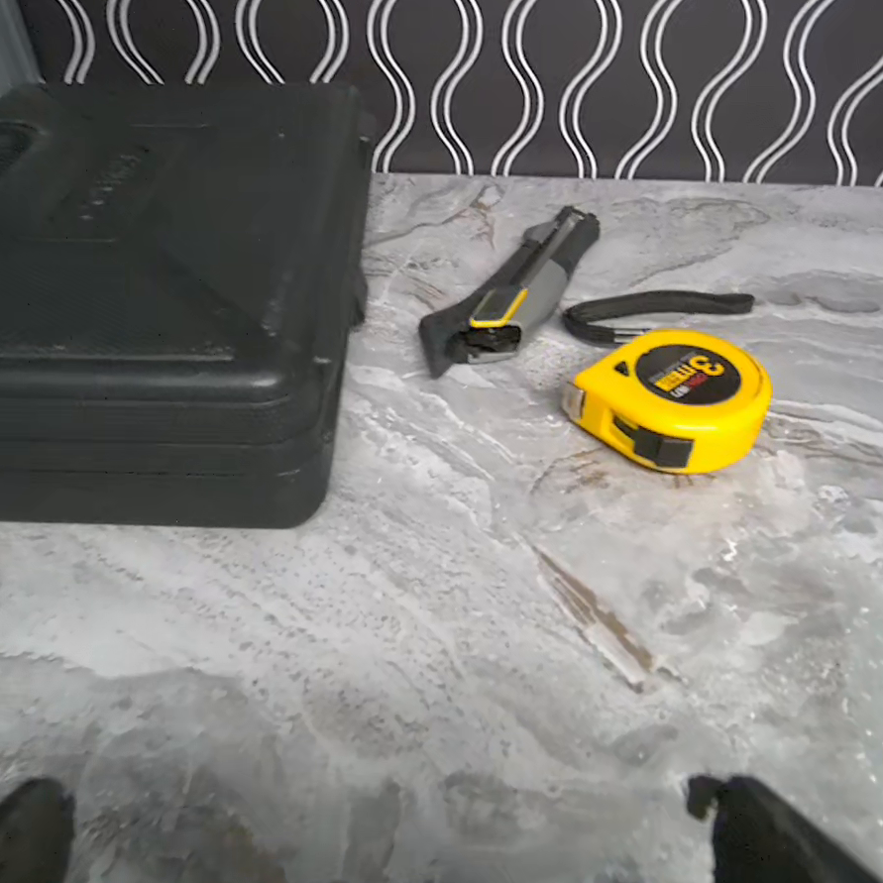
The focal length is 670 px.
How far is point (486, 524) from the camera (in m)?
0.227
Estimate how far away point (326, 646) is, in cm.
19.8
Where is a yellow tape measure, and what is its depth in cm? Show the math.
Pixel: (678, 397)
Opposite edges: (604, 357), (753, 442)
Apparent size = √((753 - 604)² + (442 - 357)²) = 172 px
True size ≈ 5.7 cm
Distance = focal length · true size / apparent size = 670 · 5.7 / 172 = 22.2 cm
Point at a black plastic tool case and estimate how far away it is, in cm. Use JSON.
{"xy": [83, 357], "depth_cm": 19.6}
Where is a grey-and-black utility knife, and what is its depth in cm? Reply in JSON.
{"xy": [480, 332], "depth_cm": 27.7}
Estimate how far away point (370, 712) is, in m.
0.183
